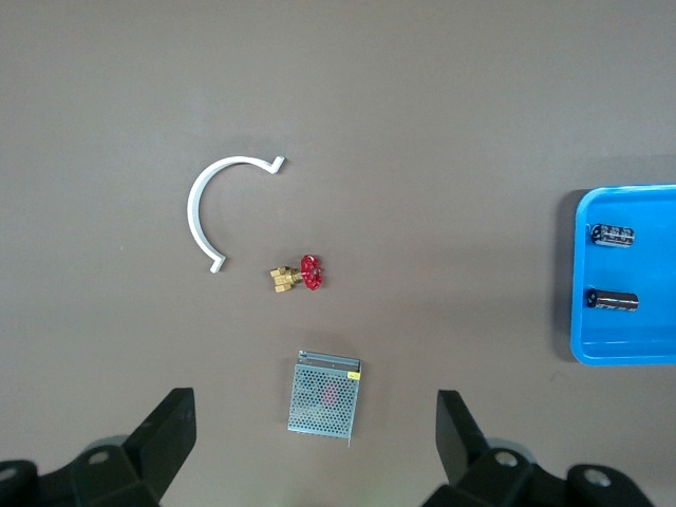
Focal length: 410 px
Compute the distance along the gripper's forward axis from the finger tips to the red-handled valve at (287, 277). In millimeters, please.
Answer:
444 mm.
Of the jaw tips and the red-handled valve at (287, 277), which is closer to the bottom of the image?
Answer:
The jaw tips.
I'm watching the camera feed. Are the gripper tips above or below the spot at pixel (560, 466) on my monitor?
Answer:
Above.
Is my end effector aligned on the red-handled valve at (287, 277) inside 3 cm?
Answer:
Nope.
